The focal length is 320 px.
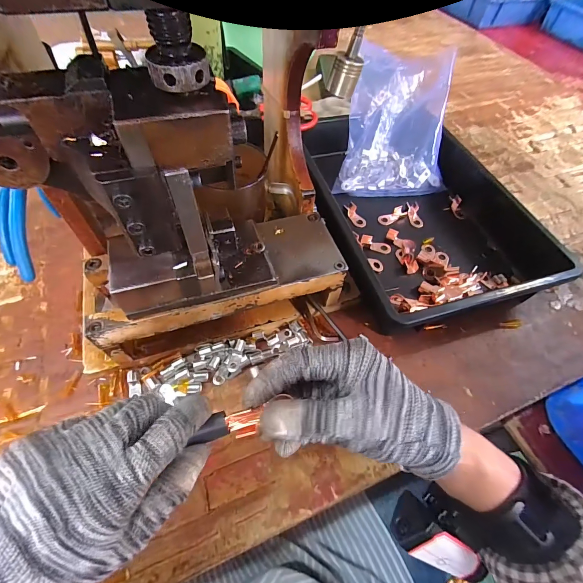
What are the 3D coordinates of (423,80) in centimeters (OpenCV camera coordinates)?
(18.9, -30.1, 45.4)

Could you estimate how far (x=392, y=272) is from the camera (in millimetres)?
415

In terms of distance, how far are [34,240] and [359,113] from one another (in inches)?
19.72

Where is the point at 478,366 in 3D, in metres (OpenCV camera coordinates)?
(0.207, 0.084, 0.352)

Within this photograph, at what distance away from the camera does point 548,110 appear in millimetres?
704

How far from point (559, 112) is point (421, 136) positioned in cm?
47.5

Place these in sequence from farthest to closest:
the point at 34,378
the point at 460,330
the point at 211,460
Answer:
the point at 460,330 > the point at 34,378 > the point at 211,460

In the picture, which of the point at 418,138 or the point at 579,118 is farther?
the point at 579,118

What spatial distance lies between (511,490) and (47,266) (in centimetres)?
50.7

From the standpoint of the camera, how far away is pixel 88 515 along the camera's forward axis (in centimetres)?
13.9

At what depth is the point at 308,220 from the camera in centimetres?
34.7

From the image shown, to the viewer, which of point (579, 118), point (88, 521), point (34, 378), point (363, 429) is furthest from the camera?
point (579, 118)

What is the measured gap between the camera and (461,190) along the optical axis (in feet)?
1.601

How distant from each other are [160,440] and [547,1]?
1592mm

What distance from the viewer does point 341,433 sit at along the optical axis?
182 millimetres

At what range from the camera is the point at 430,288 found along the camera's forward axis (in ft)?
1.260

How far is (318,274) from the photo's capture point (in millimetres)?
310

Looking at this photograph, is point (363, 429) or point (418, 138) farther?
point (418, 138)

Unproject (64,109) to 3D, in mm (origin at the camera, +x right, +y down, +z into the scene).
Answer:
(-117, -93, 163)

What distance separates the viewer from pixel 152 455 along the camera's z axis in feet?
0.519

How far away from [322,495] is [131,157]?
0.295 metres

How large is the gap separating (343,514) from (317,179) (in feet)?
1.526

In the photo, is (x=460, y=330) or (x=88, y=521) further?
(x=460, y=330)
